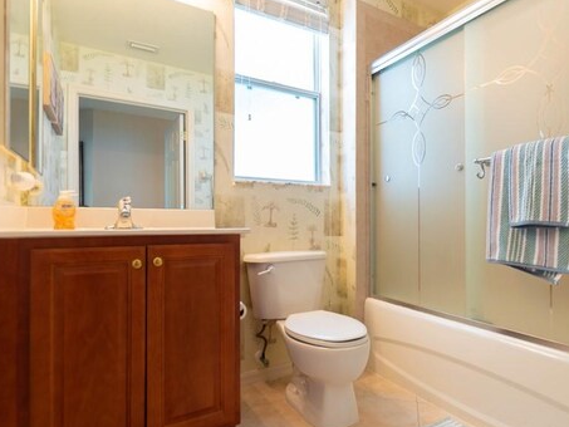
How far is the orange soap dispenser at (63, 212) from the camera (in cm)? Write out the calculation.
Edges: (64, 190), (64, 229)
True size ≈ 14.7 cm
Size in the image = 229 - 190 = 39 px
Focal length ≈ 350 px
Depth = focal length × true size / size in the image = 350 × 14.7 / 39 = 131.9 cm
